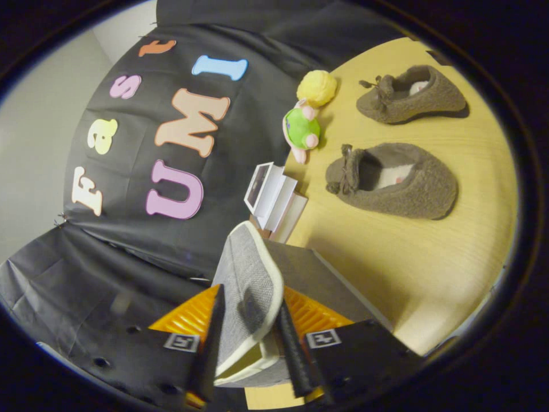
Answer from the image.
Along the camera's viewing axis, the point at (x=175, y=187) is 85.6 centimetres out.
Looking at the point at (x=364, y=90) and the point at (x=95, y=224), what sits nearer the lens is the point at (x=364, y=90).
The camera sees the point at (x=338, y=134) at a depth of 44.1 centimetres.
